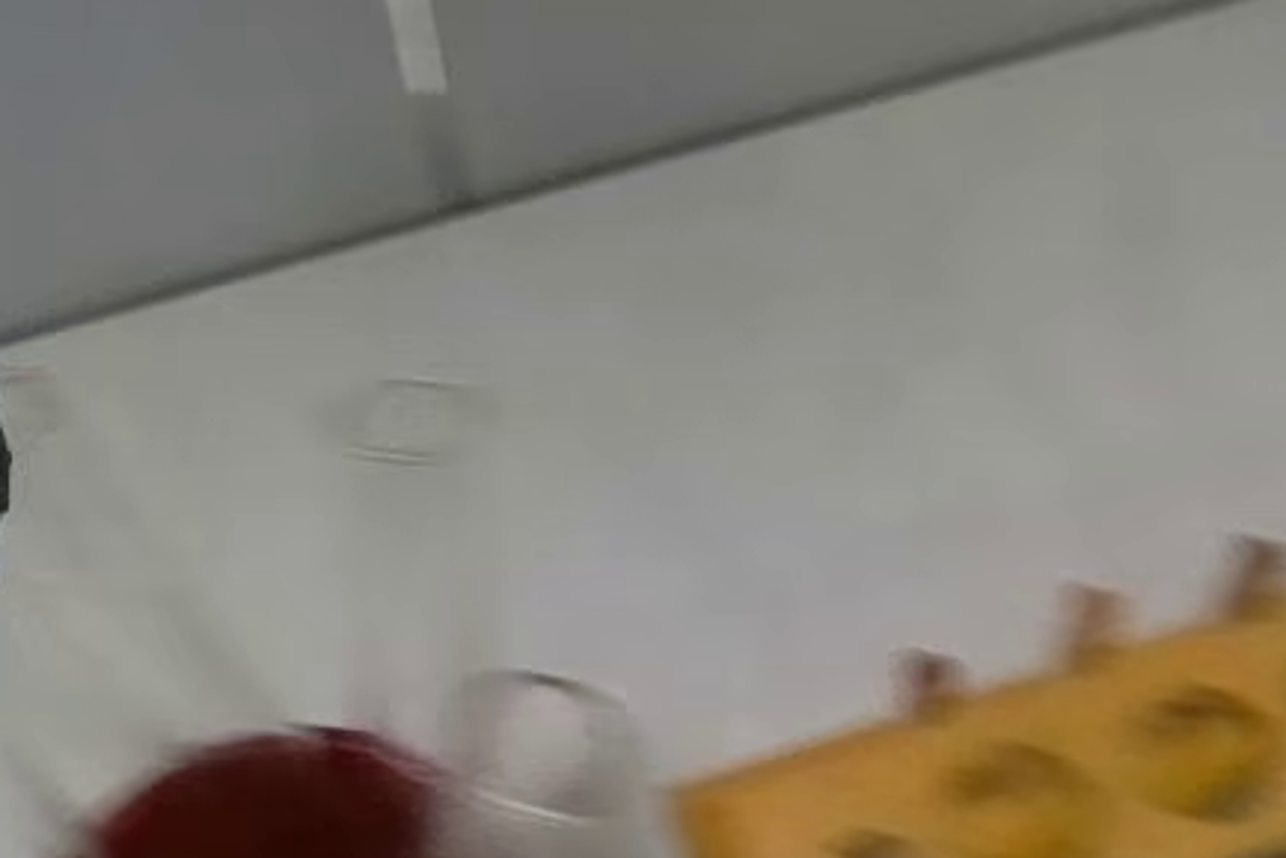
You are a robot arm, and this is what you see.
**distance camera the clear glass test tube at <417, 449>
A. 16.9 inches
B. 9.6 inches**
A. 16.9 inches

